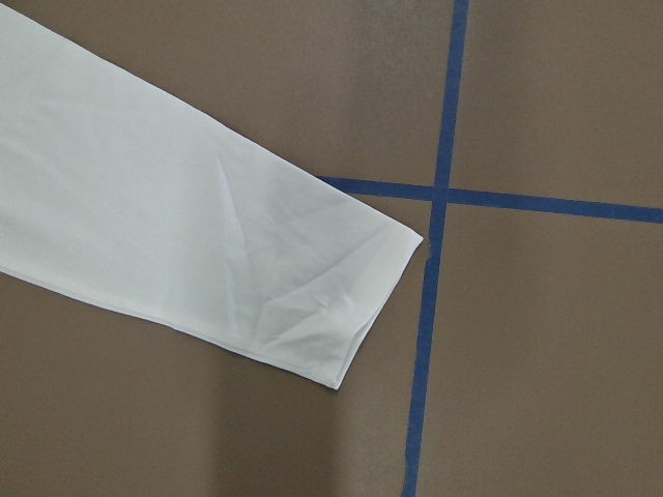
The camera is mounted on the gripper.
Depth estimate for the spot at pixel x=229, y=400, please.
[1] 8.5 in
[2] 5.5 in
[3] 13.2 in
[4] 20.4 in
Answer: 3
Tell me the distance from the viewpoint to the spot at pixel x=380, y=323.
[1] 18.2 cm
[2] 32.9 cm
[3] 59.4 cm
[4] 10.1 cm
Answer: 2
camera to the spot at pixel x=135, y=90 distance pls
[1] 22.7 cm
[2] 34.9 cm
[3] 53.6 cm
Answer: 2
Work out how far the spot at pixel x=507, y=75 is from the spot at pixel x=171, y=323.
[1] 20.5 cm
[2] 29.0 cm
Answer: 2
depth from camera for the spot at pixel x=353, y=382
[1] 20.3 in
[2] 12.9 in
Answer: 2
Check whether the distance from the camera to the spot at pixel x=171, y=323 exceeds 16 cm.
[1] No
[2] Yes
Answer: 2
